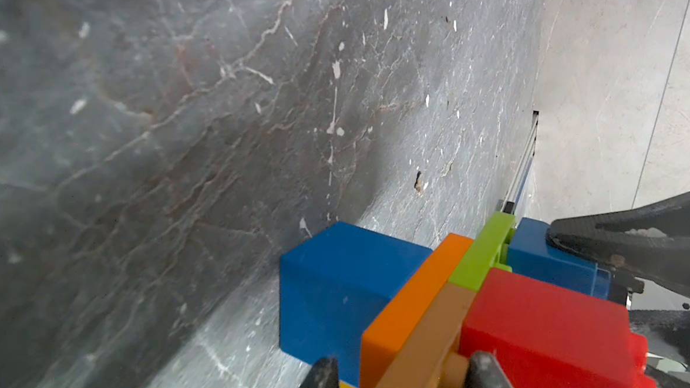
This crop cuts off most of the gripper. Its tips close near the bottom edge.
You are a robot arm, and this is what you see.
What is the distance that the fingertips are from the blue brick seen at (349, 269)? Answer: 3.3 cm
